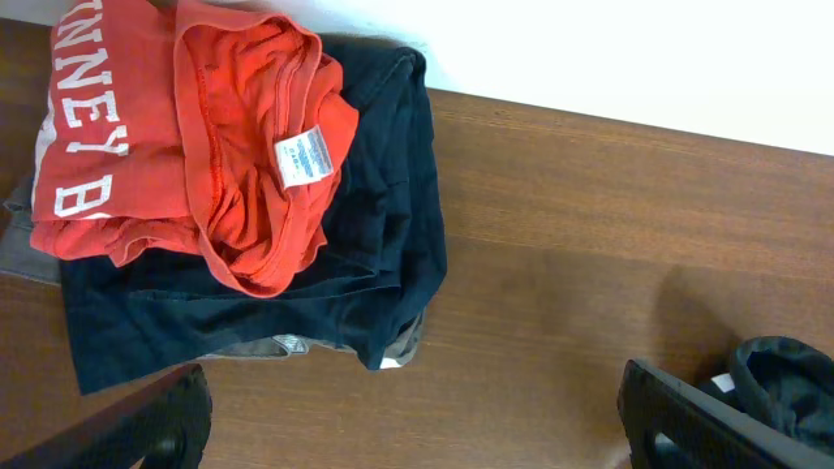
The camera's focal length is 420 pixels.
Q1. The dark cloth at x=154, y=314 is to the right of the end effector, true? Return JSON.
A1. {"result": false}

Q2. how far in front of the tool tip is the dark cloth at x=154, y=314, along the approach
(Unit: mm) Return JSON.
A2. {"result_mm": 175}

